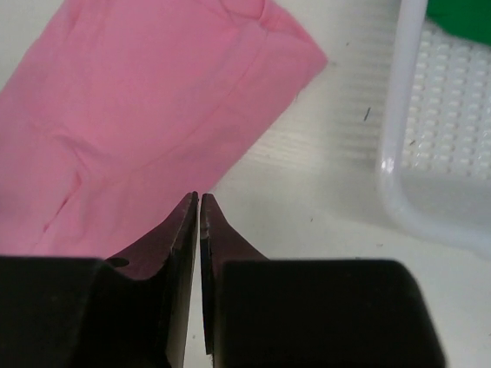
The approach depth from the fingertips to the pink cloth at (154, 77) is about 7 inches.
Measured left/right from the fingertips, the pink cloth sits 2 inches left.
